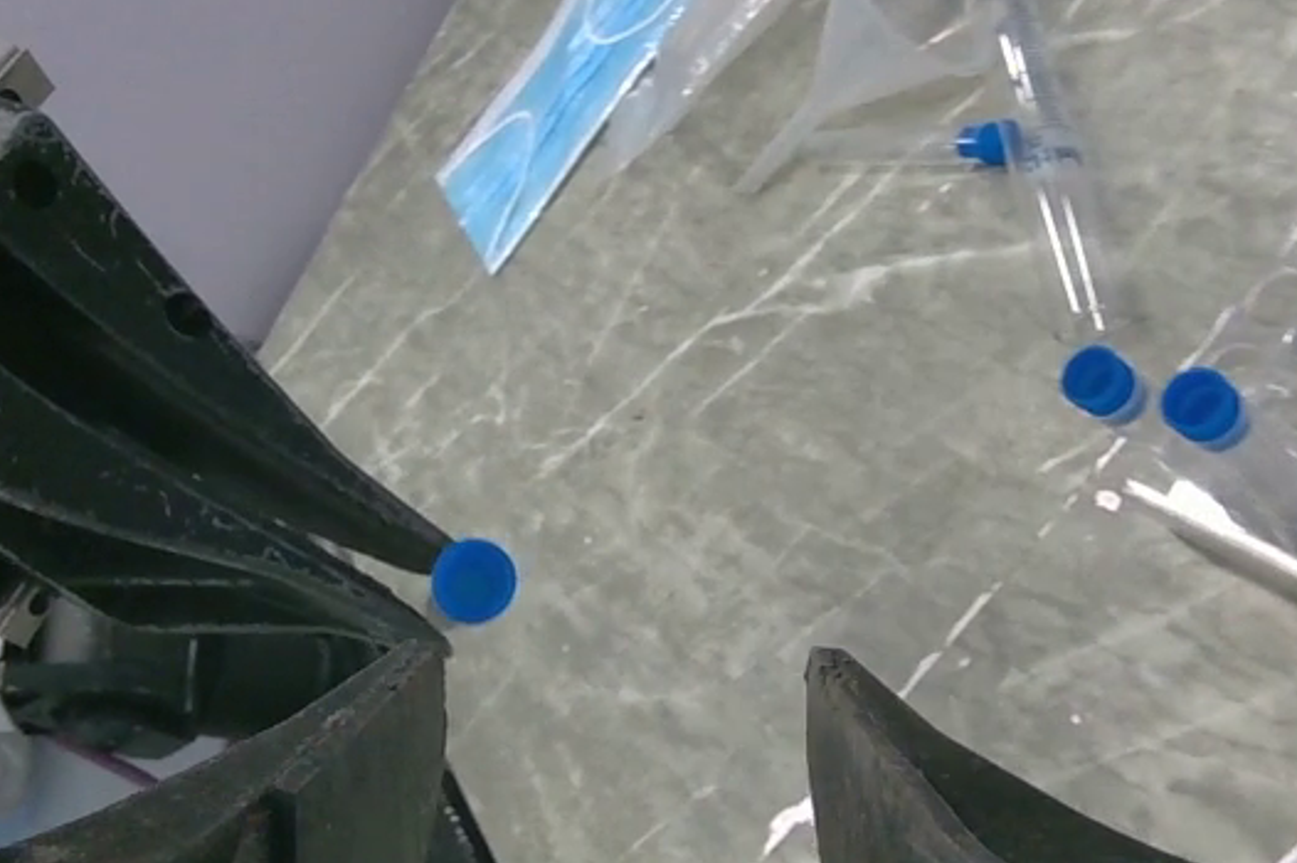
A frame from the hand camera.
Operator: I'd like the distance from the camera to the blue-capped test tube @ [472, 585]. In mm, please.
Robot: 164 mm
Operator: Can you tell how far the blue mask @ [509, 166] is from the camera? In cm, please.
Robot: 54.3 cm
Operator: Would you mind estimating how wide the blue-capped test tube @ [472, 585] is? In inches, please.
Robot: 0.5 in
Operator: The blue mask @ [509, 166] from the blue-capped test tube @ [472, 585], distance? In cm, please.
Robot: 42.9 cm
